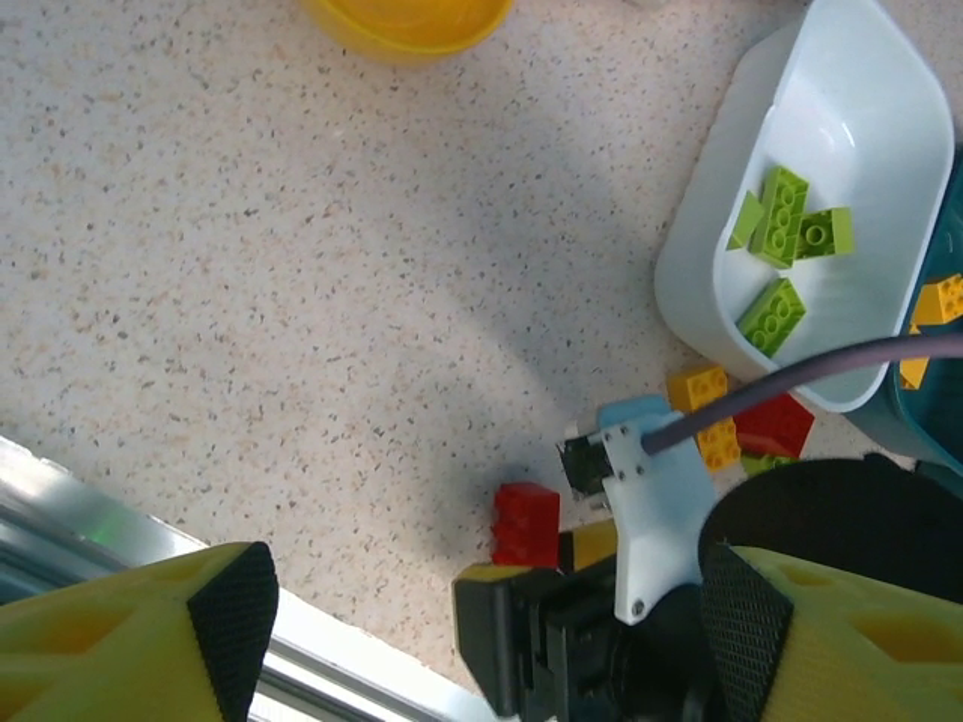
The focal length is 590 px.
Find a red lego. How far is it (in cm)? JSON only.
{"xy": [527, 507], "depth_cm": 29.8}
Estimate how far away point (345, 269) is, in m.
0.288
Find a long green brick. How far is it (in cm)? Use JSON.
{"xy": [774, 315], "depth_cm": 39.6}
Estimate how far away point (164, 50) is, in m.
0.253
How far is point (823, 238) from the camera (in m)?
0.396
